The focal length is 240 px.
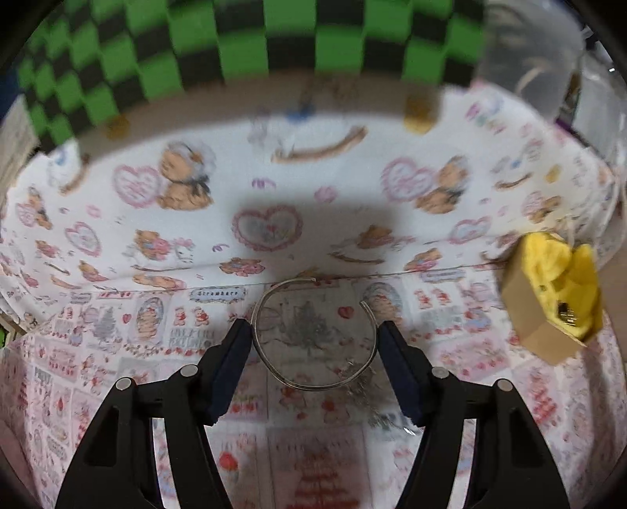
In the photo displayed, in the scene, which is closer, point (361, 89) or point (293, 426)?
point (361, 89)

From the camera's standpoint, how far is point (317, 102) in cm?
7.7

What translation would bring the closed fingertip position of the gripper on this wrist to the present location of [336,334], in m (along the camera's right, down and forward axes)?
(0.016, 0.012, 0.020)

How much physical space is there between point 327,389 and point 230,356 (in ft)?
0.222

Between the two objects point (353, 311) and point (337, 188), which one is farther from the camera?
point (353, 311)

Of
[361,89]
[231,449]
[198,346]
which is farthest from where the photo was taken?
[198,346]

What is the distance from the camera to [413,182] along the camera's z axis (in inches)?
4.27

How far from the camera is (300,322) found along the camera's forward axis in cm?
15.6

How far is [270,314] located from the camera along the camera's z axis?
159 millimetres

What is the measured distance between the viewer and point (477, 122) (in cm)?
8.2

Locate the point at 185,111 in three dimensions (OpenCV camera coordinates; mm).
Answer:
(-50, -59, 71)

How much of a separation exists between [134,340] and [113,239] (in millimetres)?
79

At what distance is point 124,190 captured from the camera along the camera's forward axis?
0.090m

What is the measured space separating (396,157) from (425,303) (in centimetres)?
11.0

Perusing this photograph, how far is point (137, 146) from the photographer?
76 millimetres

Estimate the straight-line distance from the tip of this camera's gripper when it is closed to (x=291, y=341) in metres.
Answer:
0.027

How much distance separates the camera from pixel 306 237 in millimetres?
132

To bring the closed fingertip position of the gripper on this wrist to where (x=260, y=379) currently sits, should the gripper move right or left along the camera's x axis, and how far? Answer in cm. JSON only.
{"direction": "left", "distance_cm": 3.1}

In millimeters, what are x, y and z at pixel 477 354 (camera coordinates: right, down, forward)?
(120, 67, 134)

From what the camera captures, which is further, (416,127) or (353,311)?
(353,311)

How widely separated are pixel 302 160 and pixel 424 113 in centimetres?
5.9

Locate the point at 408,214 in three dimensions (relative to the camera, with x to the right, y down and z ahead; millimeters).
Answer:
(54, -26, 125)

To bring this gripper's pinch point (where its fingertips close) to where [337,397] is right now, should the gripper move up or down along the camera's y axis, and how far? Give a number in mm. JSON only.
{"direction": "down", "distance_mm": 45}

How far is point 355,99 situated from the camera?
7.7 cm

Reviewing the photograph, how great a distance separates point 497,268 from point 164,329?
0.954 feet

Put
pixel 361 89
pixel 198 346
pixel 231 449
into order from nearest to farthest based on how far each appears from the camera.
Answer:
pixel 361 89 < pixel 231 449 < pixel 198 346

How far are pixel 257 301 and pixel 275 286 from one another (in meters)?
0.017
